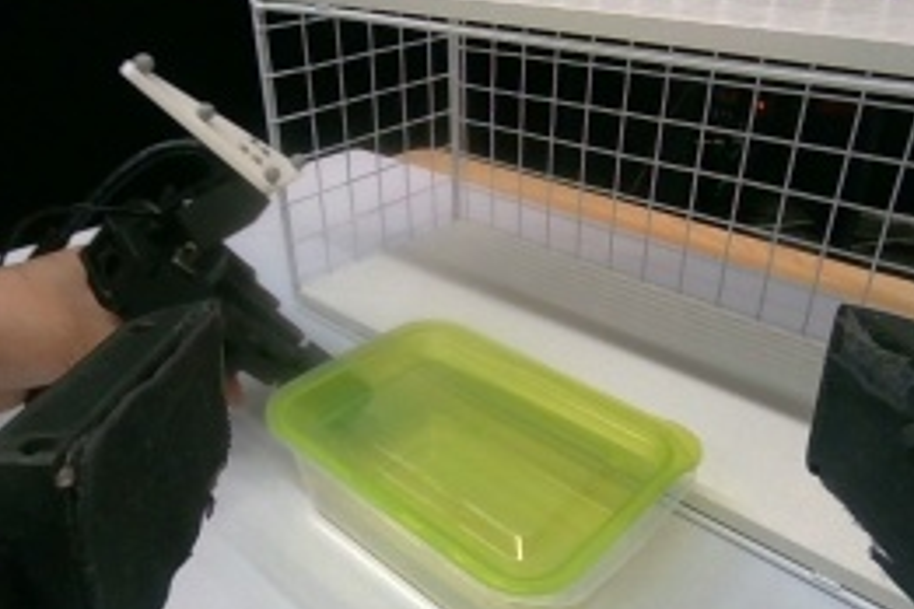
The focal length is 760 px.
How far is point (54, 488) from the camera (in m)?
0.06
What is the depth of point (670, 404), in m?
0.37
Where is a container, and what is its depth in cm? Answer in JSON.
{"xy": [488, 470], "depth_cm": 32.0}
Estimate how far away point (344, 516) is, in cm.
31.4
